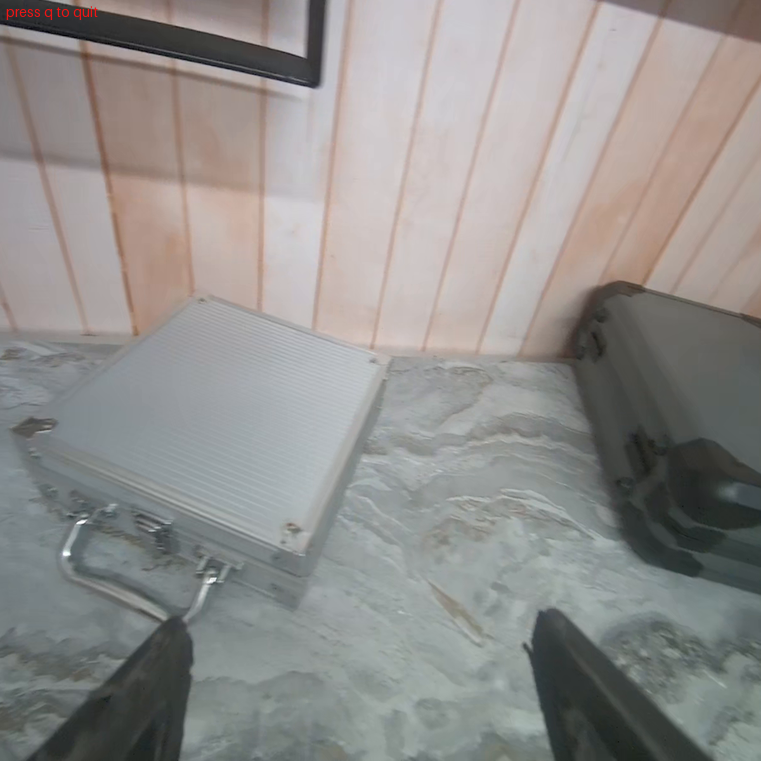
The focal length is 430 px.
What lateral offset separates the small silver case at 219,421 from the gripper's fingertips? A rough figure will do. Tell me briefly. Approximately 10 centimeters to the left.
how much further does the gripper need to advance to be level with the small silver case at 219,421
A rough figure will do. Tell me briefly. 20 centimeters.
